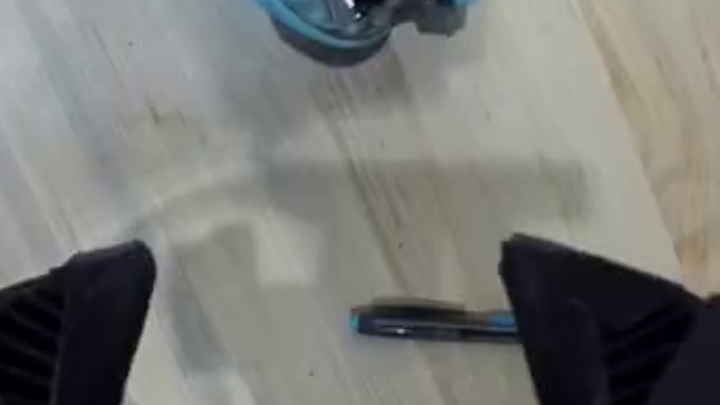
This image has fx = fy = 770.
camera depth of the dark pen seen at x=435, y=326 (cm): 38
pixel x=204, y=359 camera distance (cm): 38
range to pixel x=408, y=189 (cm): 38
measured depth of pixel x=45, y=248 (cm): 37
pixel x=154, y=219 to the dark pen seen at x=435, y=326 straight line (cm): 15
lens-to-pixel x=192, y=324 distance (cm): 38
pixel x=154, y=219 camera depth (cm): 37
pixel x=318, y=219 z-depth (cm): 38
